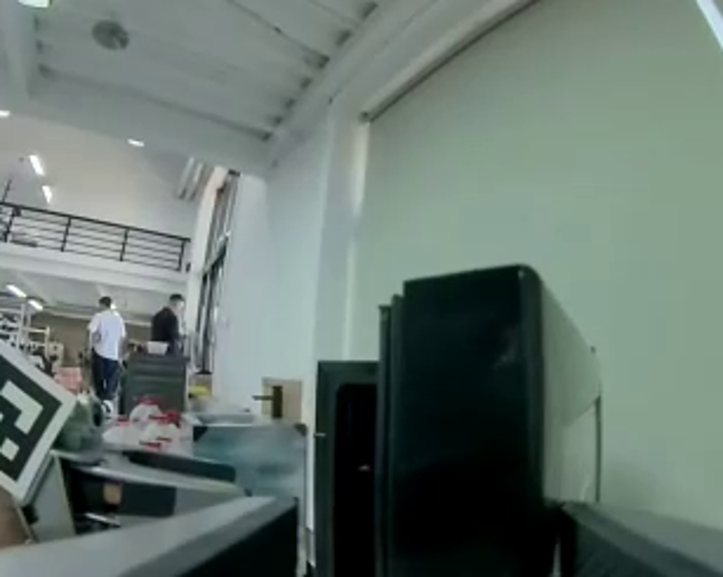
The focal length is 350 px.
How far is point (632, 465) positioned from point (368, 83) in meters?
2.131

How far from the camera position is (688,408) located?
581 millimetres

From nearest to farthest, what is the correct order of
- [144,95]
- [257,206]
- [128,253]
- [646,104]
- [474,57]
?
[646,104] < [474,57] < [144,95] < [257,206] < [128,253]

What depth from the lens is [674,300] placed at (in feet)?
2.151

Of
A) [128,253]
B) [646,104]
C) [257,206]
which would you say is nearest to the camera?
[646,104]

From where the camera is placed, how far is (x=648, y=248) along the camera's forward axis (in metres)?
0.730

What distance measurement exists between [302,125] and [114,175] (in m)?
4.953

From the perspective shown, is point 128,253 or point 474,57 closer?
point 474,57

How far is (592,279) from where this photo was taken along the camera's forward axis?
2.805 feet

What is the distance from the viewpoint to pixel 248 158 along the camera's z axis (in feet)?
9.280

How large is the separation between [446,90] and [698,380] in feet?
5.093

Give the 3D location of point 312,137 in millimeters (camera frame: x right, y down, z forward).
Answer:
(-339, -986, 2284)

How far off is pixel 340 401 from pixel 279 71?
7.773ft

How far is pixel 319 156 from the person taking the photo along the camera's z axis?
6.880 ft

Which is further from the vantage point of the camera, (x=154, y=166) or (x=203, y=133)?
(x=154, y=166)

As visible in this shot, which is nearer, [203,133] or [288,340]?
[288,340]

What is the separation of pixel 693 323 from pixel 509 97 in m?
1.043

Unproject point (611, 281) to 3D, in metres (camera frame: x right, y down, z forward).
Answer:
(0.662, -0.031, 0.807)

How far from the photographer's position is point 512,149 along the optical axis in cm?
117.0

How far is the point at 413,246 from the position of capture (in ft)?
5.046

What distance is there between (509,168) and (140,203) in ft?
20.870

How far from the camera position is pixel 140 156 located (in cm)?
576.0

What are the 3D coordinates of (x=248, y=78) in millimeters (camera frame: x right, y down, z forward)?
(-791, -1411, 2250)
